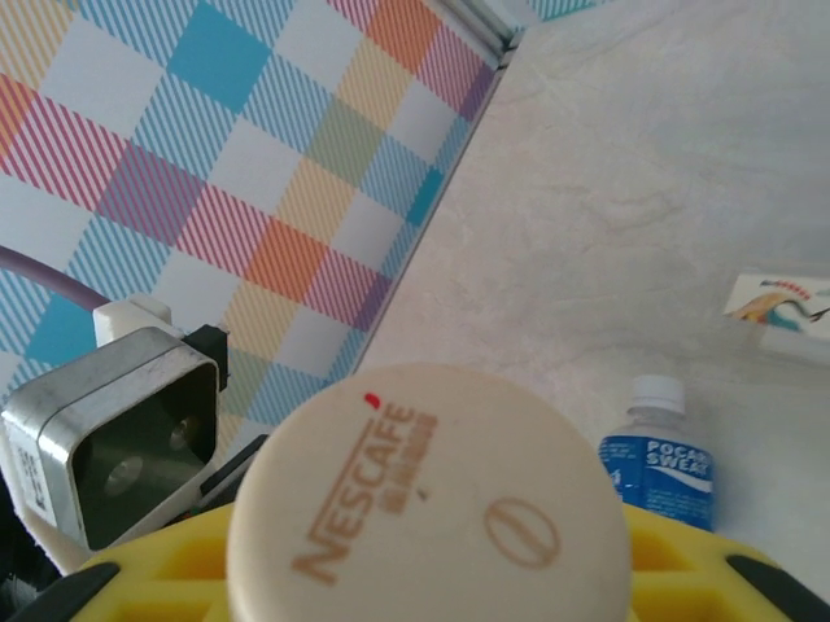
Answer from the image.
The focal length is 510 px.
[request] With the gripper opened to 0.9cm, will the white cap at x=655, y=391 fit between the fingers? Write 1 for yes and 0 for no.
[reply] 0
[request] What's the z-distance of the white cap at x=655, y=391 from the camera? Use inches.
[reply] 12.0in.
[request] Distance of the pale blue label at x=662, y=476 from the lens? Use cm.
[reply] 27.2cm.
